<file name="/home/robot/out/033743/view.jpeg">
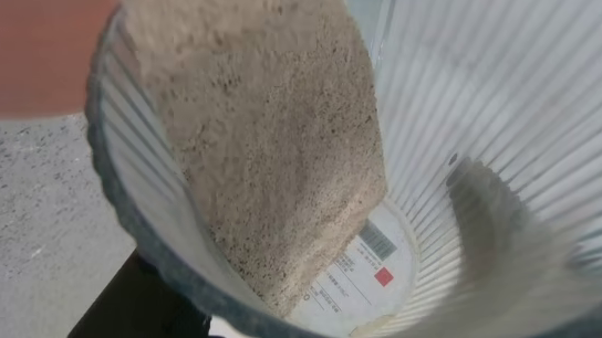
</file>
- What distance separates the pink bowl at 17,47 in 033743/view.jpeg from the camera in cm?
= 10.0
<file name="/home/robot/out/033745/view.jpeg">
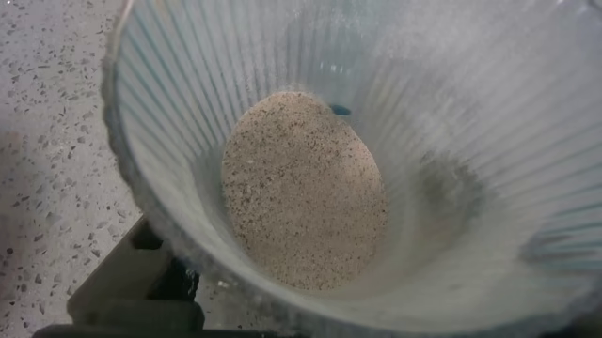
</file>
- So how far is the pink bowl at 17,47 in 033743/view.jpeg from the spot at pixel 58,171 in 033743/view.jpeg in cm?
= 16.7
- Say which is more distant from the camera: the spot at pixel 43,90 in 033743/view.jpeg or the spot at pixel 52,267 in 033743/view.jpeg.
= spot at pixel 52,267 in 033743/view.jpeg
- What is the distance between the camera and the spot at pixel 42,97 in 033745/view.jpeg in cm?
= 15.9
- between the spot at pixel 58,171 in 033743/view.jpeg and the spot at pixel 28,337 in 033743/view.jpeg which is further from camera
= spot at pixel 28,337 in 033743/view.jpeg
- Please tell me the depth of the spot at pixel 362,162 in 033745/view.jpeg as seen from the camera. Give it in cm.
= 15.5
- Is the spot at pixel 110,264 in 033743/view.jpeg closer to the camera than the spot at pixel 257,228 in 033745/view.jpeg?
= nope
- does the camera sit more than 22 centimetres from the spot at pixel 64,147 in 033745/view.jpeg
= nope
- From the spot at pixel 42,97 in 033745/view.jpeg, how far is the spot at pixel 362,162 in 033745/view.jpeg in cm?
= 17.1
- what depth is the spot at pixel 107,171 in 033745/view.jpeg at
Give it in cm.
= 14.6
